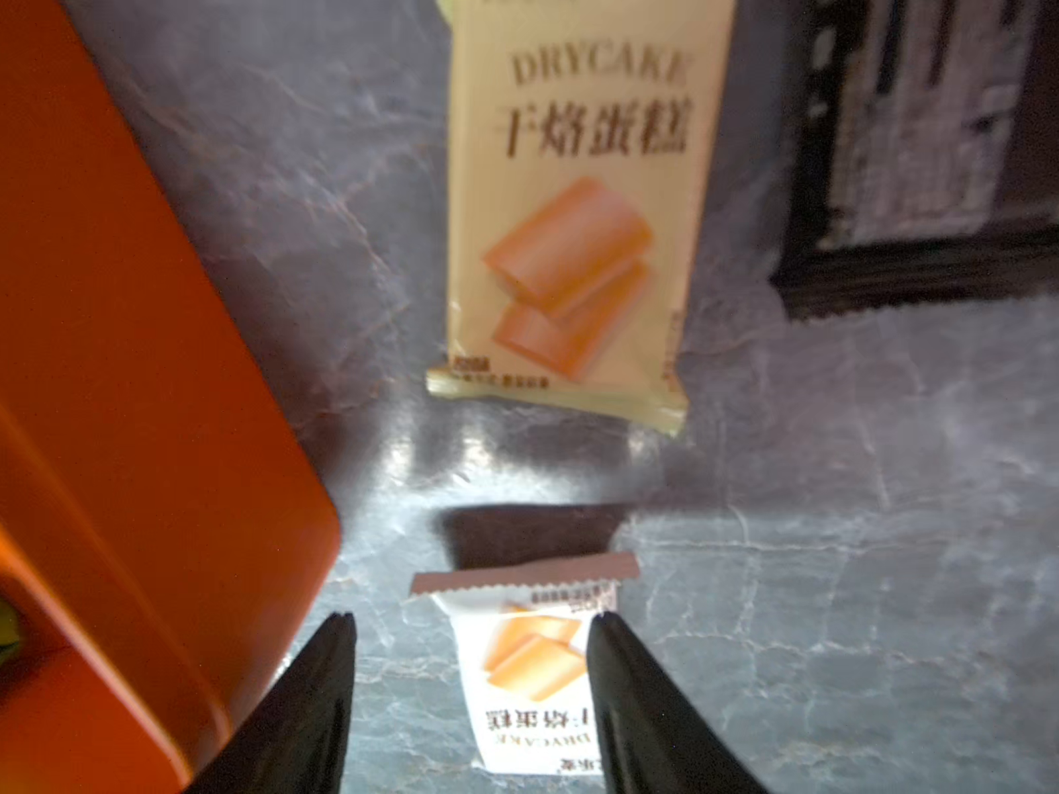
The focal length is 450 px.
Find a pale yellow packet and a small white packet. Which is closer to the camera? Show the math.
Pale yellow packet: at (586, 84), depth ≈ 7.1 cm
Small white packet: at (520, 610), depth ≈ 11.0 cm
Depths: 7.1 < 11.0
Closer to the camera: pale yellow packet
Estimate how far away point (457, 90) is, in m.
0.07
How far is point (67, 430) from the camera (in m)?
0.07
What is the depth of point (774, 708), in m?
0.13
